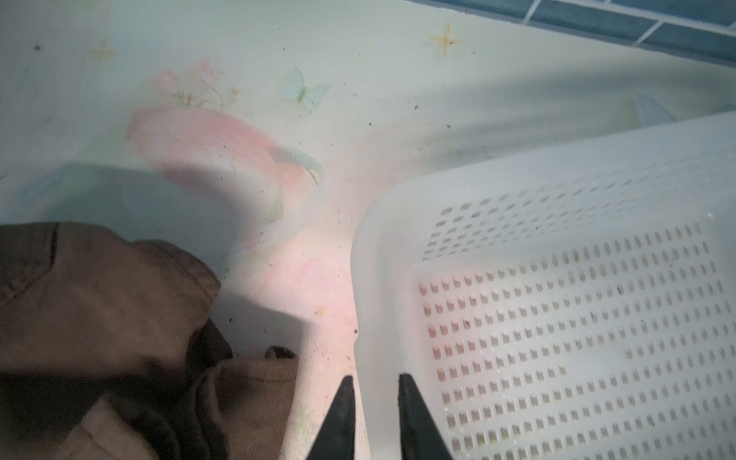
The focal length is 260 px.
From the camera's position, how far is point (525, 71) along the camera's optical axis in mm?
254

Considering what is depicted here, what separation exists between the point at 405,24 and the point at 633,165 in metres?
0.23

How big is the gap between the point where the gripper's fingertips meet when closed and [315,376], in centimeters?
13.2

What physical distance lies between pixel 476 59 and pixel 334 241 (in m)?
0.22

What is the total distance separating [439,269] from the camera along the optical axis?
21.7 cm

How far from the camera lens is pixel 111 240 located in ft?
0.45

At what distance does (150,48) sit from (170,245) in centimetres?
21.6

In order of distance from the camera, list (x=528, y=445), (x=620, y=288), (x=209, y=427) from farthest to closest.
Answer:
(x=620, y=288), (x=528, y=445), (x=209, y=427)

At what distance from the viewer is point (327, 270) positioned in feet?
0.72

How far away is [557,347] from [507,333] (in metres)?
0.04

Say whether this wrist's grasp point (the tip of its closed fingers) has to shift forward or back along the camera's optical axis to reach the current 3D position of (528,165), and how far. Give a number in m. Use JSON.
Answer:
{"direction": "forward", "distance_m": 0.034}

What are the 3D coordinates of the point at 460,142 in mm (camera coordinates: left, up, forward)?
(-82, 83, 240)

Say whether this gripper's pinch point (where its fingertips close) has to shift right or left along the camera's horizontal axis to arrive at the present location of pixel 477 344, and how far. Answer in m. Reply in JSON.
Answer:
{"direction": "right", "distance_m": 0.086}

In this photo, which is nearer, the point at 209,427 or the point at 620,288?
the point at 209,427

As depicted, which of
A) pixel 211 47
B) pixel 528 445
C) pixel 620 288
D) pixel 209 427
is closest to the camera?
pixel 209 427

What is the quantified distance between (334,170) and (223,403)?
0.593 ft

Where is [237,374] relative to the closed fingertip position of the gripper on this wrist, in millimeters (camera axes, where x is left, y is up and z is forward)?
(89, -35, 78)

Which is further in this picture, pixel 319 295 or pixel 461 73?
pixel 461 73

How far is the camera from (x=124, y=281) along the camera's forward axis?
13.5 centimetres

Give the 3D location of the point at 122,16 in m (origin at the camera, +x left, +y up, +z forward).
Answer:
(0.241, 0.200, 0.250)

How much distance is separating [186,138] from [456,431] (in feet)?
1.06

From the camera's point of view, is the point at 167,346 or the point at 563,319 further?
the point at 563,319

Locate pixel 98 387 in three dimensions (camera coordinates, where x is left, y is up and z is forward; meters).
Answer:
(0.146, -0.074, 0.137)

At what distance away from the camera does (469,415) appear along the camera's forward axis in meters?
0.20

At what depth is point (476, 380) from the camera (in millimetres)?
204

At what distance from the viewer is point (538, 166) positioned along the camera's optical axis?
0.420ft

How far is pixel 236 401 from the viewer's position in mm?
170
